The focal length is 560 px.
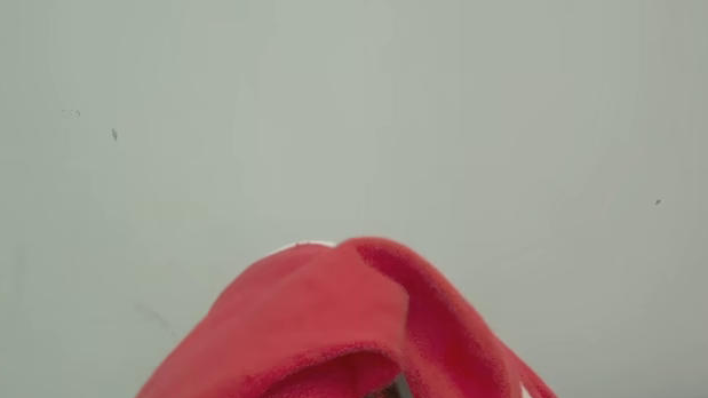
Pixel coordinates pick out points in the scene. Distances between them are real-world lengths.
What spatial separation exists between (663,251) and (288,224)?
0.409 m

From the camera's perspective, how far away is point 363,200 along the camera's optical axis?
0.526 m

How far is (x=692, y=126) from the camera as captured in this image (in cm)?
58.9

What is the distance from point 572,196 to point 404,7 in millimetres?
244

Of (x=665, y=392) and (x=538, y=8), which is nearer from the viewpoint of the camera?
(x=538, y=8)

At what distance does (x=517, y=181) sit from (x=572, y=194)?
6.4 centimetres

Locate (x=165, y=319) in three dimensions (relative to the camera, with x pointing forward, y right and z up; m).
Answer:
(0.499, -0.173, -0.109)

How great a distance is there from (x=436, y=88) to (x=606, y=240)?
246 mm

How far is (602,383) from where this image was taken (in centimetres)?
62.0

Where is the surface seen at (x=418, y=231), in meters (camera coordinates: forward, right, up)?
(0.541, 0.060, -0.032)

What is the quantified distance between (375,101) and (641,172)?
0.289 m

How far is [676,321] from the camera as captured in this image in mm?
628

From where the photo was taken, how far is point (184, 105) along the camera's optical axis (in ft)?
1.575

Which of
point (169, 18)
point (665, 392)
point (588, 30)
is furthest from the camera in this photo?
point (665, 392)

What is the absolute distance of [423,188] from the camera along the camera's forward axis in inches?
21.13

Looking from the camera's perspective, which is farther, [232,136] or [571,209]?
[571,209]

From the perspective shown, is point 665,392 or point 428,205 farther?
point 665,392

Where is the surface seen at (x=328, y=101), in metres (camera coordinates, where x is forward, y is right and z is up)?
(0.506, -0.022, 0.082)

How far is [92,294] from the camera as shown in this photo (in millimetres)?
482

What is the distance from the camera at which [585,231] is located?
581 mm

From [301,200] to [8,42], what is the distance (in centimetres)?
25.3

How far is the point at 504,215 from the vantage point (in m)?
0.559

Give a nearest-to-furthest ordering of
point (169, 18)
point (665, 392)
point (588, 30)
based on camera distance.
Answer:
point (169, 18), point (588, 30), point (665, 392)
